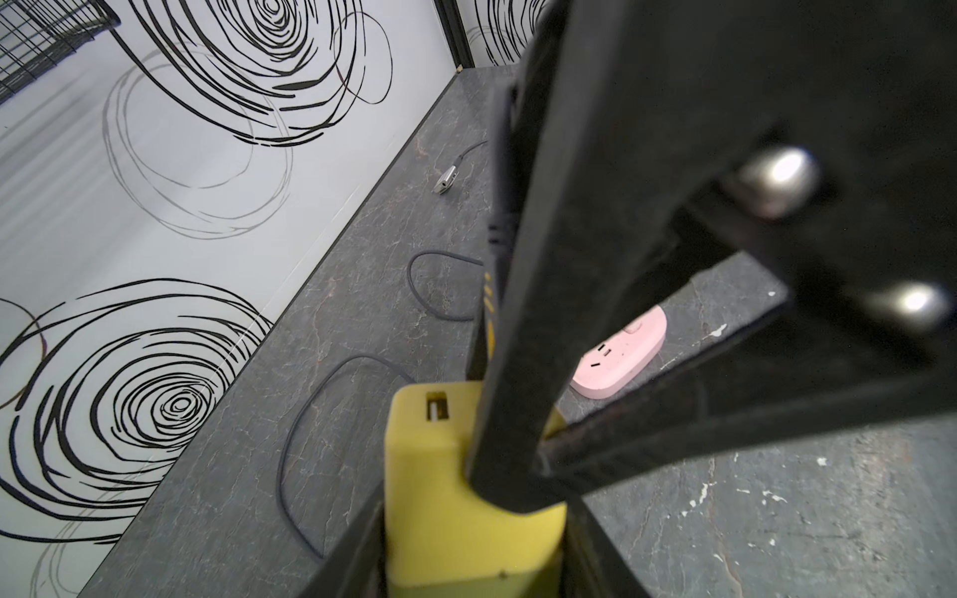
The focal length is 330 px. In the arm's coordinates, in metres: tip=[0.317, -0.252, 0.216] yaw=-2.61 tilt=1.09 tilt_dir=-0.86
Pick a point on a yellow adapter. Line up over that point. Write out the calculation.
Yellow adapter: pixel (463, 549)
Where the gripper would land: (475, 491)
Error right in the picture ≈ 0.004 m
Error up in the picture ≈ -0.013 m
Picture right, in the arm's axes = (cos(yaw), sin(yaw)) = (cos(-2.61), sin(-2.61)) = (-0.862, -0.507)
Picture up, in the arm's axes = (-sin(yaw), cos(yaw)) = (0.507, -0.862)
Move = error right × picture right + error up × picture up = 0.004 × (-0.862, -0.507) + (-0.013) × (0.507, -0.862) = (-0.010, 0.009) m
Goal = tip + move = (0.317, -0.252) + (-0.010, 0.009) = (0.307, -0.243) m
Distance to move = √((-0.010)² + 0.009²) = 0.013 m
Already lined up (within 0.02 m)? 0.013 < 0.02, so yes
